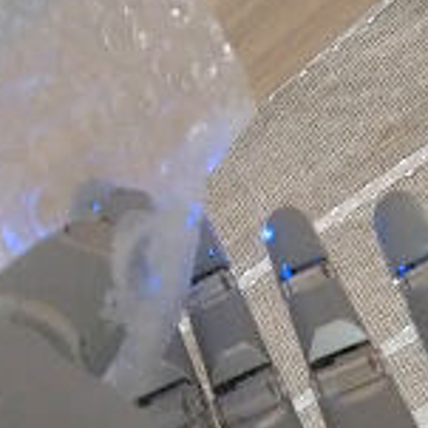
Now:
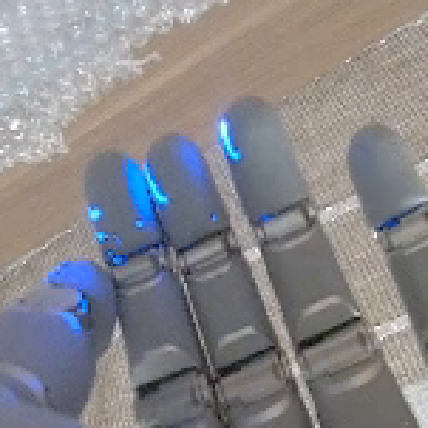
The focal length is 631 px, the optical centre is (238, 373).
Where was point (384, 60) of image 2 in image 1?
[307, 92]
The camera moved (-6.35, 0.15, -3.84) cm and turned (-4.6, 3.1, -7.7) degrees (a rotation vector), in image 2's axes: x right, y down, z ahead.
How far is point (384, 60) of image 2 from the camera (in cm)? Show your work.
In image 1: (307, 92)
Lens distortion: small, but non-square pixels can throw off triangulation
Estimated depth ≈ 52.9 cm
